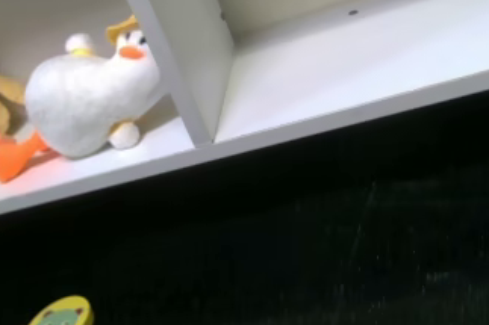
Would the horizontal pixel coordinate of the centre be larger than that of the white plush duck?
yes
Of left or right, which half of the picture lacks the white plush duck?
right
